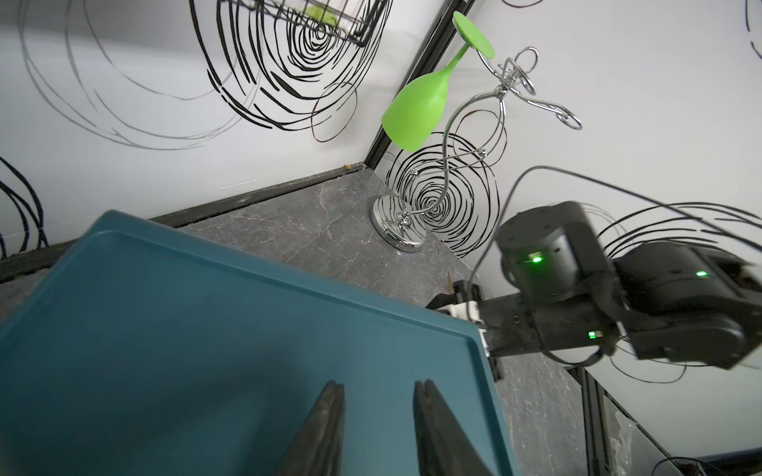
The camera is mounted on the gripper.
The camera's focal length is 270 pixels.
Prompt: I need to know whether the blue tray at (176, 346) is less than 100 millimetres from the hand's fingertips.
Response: Yes

